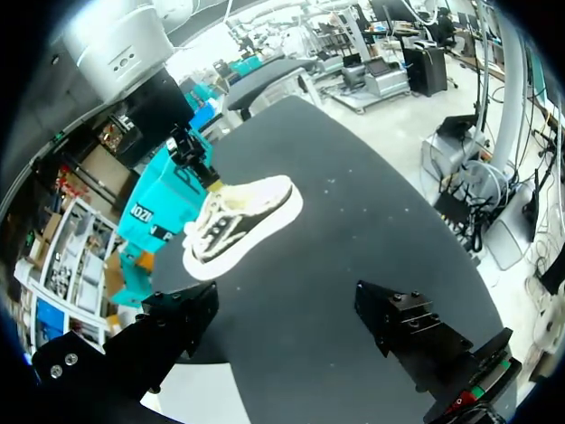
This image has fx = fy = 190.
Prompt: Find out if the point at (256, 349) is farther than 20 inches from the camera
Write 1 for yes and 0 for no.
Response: 0

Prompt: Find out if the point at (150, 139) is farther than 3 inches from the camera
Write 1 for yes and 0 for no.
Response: 1

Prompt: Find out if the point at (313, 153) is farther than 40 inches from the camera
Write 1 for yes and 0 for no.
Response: 0

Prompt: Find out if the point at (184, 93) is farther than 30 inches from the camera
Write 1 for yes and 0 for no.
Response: 1

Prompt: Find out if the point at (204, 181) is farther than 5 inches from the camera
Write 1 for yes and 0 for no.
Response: 1

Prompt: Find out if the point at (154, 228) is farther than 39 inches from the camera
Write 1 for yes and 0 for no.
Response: 0

